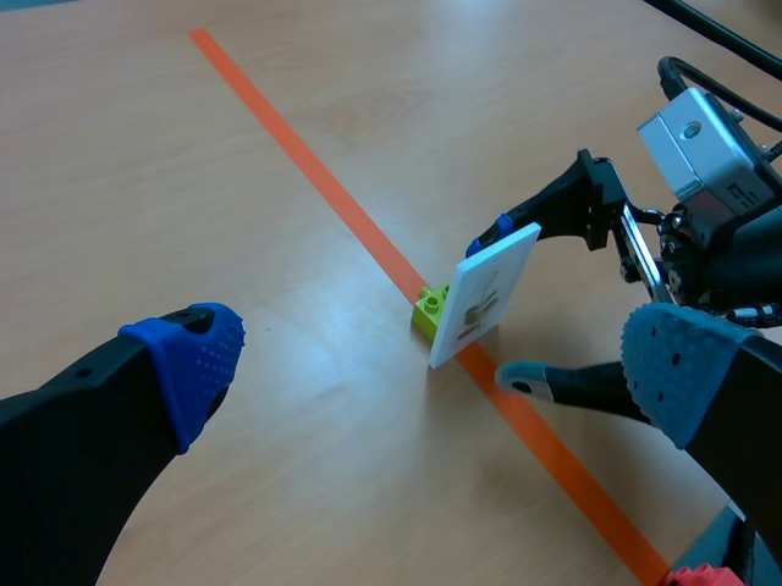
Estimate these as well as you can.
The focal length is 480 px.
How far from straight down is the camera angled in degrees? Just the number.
34
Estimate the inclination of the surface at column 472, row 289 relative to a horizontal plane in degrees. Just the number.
85
